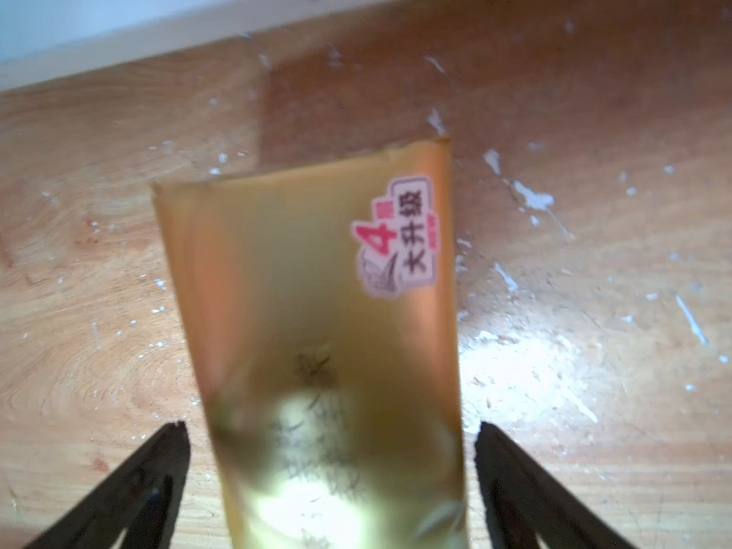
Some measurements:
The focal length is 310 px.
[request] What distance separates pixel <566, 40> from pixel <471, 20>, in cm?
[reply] 3.6 centimeters
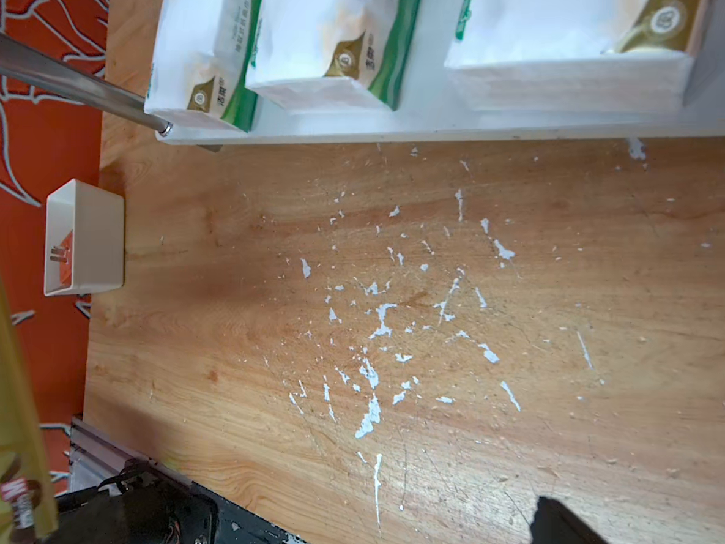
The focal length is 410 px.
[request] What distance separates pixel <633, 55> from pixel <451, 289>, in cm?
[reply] 17.6 centimeters
